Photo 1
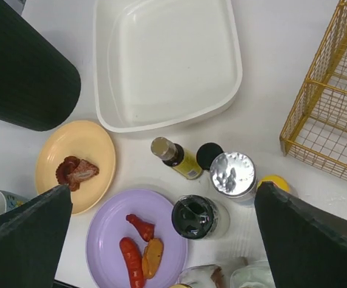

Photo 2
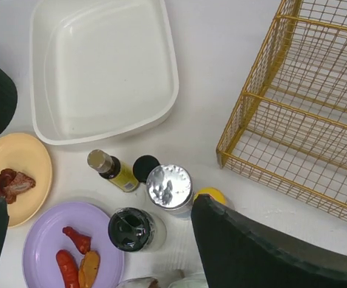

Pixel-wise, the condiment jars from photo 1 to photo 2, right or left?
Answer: left
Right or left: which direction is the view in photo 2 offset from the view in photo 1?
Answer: right
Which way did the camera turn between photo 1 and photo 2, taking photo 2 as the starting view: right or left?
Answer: left
